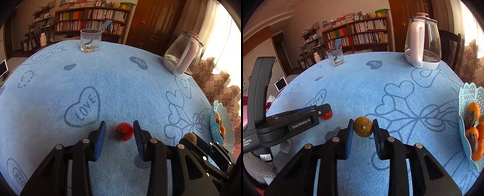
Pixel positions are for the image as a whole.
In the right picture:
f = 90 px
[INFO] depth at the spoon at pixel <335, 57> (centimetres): 37.2
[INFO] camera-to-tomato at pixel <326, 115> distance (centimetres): 17.5
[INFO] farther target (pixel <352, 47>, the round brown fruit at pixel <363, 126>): pixel <352, 47>
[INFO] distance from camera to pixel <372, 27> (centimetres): 136.0
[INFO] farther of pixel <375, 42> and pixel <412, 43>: pixel <375, 42>
